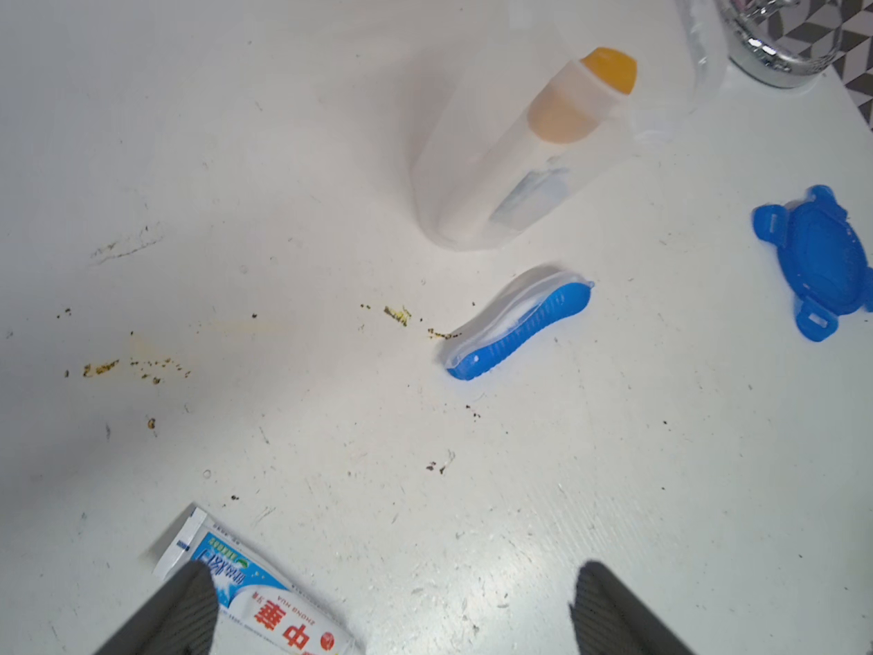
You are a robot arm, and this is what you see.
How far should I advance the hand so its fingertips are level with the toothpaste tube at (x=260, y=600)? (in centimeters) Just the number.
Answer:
6.6
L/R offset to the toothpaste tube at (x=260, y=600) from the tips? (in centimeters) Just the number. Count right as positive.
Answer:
-5.0
